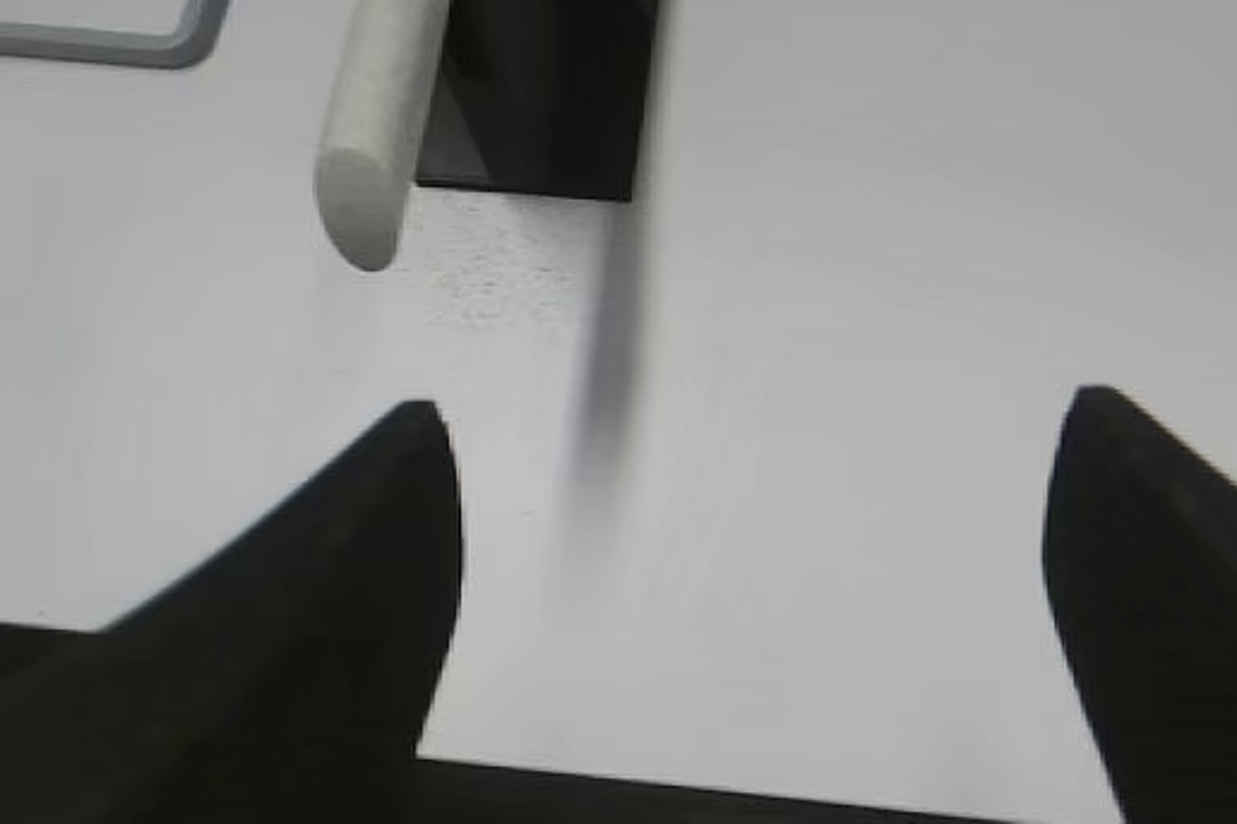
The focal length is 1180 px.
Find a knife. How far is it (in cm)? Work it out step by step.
Location: (395, 25)
Edge pixels: (353, 22), (442, 41)
Apparent span = √((442 − 353)² + (41 − 22)²) = 91 px
Real span ≈ 2.1 cm
Distance = focal length × real span / apparent span = 1180 × 2.1 / 91 = 27.2 cm
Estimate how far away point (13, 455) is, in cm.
38.4
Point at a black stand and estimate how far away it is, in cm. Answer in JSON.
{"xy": [565, 25], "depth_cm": 42.3}
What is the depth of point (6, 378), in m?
0.39
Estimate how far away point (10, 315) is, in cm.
40.4
